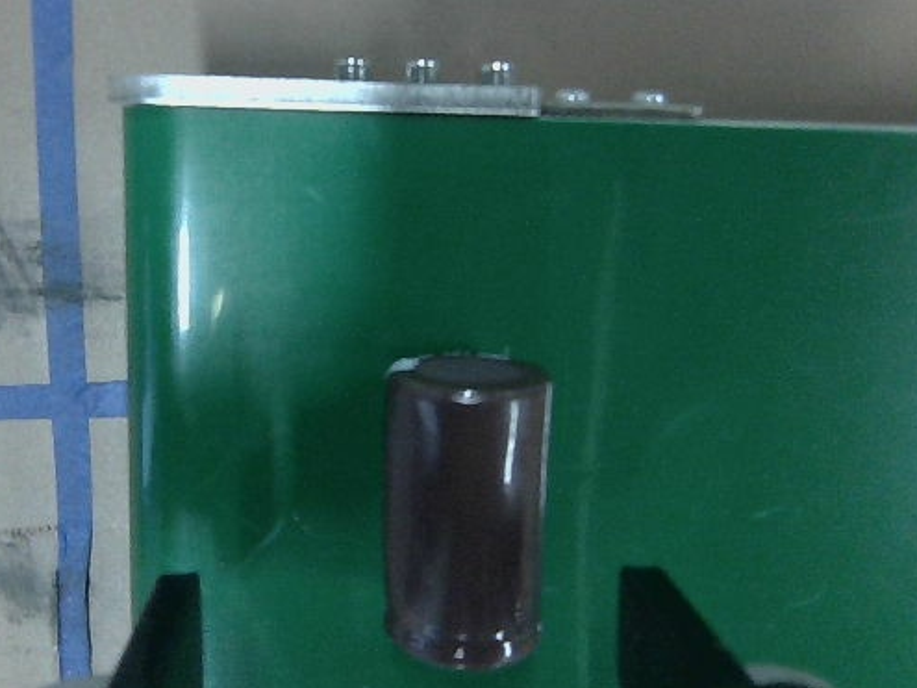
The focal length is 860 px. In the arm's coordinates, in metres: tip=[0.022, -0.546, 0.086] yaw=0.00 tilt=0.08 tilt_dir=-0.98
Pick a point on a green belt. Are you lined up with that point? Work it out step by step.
Green belt: pixel (740, 332)
Where the gripper would land: (397, 575)
Offset right in the picture ≈ 0.072 m
Offset up in the picture ≈ 0.046 m
Picture right, in the arm's axes = (cos(yaw), sin(yaw)) = (cos(0.00), sin(0.00)) = (1.000, 0.000)
Picture up, in the arm's axes = (-sin(yaw), cos(yaw)) = (0.000, 1.000)
Move = offset right × picture right + offset up × picture up = 0.072 × (1.000, 0.000) + 0.046 × (0.000, 1.000) = (0.072, 0.046) m
Goal = tip + move = (0.022, -0.546) + (0.072, 0.046) = (0.094, -0.500) m
Distance to move = √(0.072² + 0.046²) = 0.085 m
Lined up (within 0.02 m)? 0.085 ≥ 0.02, so no
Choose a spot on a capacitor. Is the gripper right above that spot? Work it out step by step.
Capacitor: pixel (467, 512)
Where the gripper would land: (397, 575)
Offset right in the picture ≈ 0.012 m
Offset up in the picture ≈ 0.015 m
Picture right, in the arm's axes = (cos(yaw), sin(yaw)) = (cos(0.00), sin(0.00)) = (1.000, 0.000)
Picture up, in the arm's axes = (-sin(yaw), cos(yaw)) = (0.000, 1.000)
Move = offset right × picture right + offset up × picture up = 0.012 × (1.000, 0.000) + 0.015 × (0.000, 1.000) = (0.012, 0.015) m
Goal = tip + move = (0.022, -0.546) + (0.012, 0.015) = (0.034, -0.531) m
Distance to move = √(0.012² + 0.015²) = 0.019 m
Lined up (within 0.02 m)? 0.019 < 0.02, so yes
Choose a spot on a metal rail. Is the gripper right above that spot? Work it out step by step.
Metal rail: pixel (351, 89)
Where the gripper would land: (397, 575)
Offset right in the picture ≈ -0.009 m
Offset up in the picture ≈ 0.095 m
Picture right, in the arm's axes = (cos(yaw), sin(yaw)) = (cos(0.00), sin(0.00)) = (1.000, 0.000)
Picture up, in the arm's axes = (-sin(yaw), cos(yaw)) = (0.000, 1.000)
Move = offset right × picture right + offset up × picture up = -0.009 × (1.000, 0.000) + 0.095 × (0.000, 1.000) = (-0.009, 0.095) m
Goal = tip + move = (0.022, -0.546) + (-0.009, 0.095) = (0.013, -0.451) m
Distance to move = √((-0.009)² + 0.095²) = 0.095 m
Lined up (within 0.02 m)? 0.095 ≥ 0.02, so no
